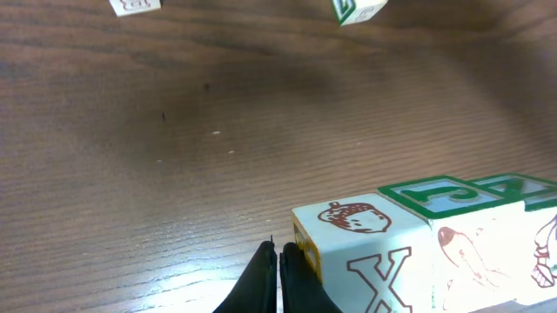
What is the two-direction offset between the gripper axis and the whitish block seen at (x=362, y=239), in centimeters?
I'd say 2.3 cm right and 2.0 cm up.

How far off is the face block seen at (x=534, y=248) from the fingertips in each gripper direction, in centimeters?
Roughly 8.2 cm right, 0.6 cm up and 0.3 cm back.

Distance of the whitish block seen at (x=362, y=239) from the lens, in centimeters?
7.5 cm or so.

